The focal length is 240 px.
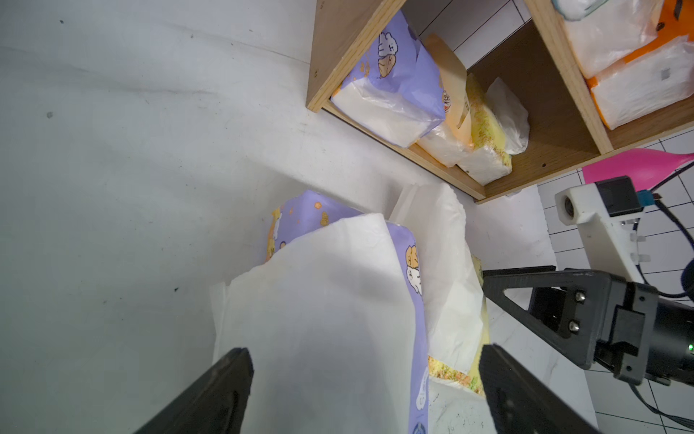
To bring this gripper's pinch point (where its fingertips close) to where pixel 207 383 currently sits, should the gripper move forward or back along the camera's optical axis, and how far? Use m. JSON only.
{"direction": "back", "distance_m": 0.022}

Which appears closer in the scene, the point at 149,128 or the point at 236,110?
the point at 149,128

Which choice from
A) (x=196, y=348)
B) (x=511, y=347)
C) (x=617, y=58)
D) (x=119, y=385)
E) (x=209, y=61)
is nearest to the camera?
(x=119, y=385)

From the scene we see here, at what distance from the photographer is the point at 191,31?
0.569ft

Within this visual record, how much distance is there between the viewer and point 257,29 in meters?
0.21

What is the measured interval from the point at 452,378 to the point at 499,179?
12.31 inches

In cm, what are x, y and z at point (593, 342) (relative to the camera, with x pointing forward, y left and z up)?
(15.7, -15.3, -7.6)

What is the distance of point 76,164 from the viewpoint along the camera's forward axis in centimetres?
11.9

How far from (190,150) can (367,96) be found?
0.14 meters

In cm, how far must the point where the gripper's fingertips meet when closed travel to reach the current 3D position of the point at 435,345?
9.1

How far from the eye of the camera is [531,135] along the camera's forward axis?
1.190 feet

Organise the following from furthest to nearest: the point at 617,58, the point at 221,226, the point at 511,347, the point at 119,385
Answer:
the point at 511,347
the point at 617,58
the point at 221,226
the point at 119,385

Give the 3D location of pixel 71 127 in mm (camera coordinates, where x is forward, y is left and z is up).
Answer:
(121, 142, 42)

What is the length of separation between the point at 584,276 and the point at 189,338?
0.840 feet

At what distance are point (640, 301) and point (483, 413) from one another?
0.20 meters

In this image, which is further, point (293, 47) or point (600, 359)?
point (293, 47)

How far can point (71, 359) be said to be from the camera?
0.10m

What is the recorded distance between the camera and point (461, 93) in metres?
0.28

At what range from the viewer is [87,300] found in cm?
10.9

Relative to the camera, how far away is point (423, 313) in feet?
0.53

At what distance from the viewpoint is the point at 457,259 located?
0.599 ft

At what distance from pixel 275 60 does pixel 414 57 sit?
0.12m

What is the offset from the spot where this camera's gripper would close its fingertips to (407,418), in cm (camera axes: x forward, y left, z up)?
(2.8, -2.6, -4.5)

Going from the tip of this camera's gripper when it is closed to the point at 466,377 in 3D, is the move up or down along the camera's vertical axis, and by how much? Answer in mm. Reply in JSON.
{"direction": "down", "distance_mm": 58}

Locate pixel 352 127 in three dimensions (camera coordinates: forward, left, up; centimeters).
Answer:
(25.8, 0.4, 8.9)

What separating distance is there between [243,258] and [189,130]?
0.276ft
